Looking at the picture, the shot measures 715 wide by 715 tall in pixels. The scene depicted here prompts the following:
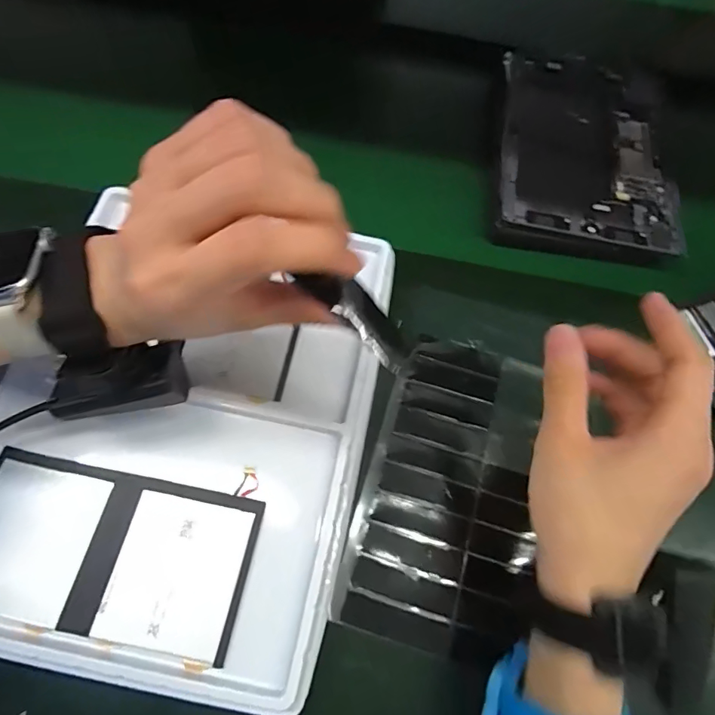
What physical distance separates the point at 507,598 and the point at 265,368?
22.3cm

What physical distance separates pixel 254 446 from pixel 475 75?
0.507 meters

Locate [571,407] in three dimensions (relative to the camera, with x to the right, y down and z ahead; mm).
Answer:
(105, 25, 228)

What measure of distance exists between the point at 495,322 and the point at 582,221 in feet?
0.431

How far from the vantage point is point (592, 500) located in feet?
0.694

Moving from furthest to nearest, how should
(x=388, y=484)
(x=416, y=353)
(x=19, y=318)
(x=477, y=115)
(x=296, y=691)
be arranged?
(x=477, y=115)
(x=416, y=353)
(x=388, y=484)
(x=296, y=691)
(x=19, y=318)

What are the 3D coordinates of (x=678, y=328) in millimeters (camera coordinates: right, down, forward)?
(165, -15, 240)

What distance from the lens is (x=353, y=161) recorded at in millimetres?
434

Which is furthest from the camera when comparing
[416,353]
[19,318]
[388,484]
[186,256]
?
[416,353]

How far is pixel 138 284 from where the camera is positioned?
0.167 metres

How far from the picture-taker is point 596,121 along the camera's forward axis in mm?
482

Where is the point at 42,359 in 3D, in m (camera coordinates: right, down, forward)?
(-0.210, 0.001, 0.310)

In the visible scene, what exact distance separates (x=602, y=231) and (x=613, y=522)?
0.307m

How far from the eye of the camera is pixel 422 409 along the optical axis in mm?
363

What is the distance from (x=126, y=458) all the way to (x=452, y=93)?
0.521 m

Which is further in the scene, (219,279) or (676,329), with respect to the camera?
(676,329)

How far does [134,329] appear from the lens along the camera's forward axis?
0.232 m

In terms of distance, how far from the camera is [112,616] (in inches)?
10.55

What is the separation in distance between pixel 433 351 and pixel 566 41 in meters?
0.562

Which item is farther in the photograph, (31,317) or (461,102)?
(461,102)

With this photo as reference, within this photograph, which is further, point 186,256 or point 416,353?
point 416,353

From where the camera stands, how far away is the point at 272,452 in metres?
0.311

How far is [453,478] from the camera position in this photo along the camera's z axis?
34.4cm
